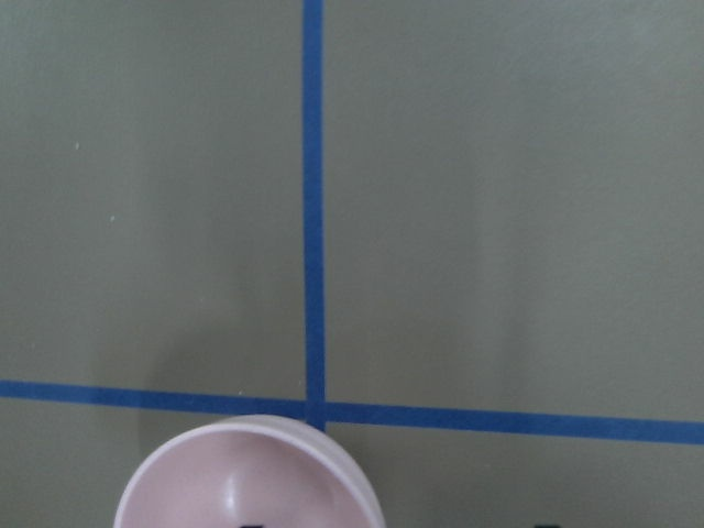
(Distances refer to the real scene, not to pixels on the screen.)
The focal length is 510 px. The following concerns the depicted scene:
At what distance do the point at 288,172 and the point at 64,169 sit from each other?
129mm

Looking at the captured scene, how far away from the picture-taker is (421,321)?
0.251 meters

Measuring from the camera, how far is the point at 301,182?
0.850 feet

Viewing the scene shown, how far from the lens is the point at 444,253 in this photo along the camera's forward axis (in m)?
0.247

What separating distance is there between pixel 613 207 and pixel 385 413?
148mm

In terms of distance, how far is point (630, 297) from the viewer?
0.775 ft

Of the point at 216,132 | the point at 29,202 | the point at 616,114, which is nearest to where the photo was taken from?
the point at 616,114

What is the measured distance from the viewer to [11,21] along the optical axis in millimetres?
287

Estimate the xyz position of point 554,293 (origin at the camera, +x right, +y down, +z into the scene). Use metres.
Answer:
(0.097, 0.015, 0.242)

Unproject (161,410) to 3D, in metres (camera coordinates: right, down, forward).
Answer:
(-0.106, 0.082, 0.281)

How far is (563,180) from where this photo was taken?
0.236 meters

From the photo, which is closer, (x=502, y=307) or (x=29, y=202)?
(x=502, y=307)

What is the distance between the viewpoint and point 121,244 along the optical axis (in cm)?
27.7

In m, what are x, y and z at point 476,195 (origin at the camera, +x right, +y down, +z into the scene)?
(0.060, -0.032, 0.243)

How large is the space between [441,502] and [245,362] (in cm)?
12.3

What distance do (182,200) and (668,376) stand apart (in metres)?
0.255

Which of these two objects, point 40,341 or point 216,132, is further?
point 40,341

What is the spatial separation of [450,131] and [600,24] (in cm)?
8.1

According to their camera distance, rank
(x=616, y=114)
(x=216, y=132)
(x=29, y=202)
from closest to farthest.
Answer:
(x=616, y=114) < (x=216, y=132) < (x=29, y=202)

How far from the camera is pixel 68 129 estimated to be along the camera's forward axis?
0.279 m

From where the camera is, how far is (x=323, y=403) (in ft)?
0.869

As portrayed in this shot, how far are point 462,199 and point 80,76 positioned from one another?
8.51 inches

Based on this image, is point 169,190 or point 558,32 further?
point 169,190
